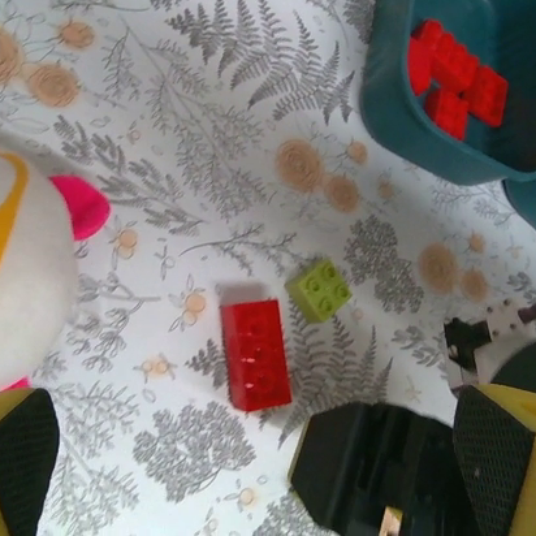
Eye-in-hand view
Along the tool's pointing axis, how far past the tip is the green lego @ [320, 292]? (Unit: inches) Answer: 8.5 inches.
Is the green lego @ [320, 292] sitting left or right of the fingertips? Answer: Right.
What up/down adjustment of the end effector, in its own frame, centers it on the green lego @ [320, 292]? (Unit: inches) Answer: Down: 4.6 inches.
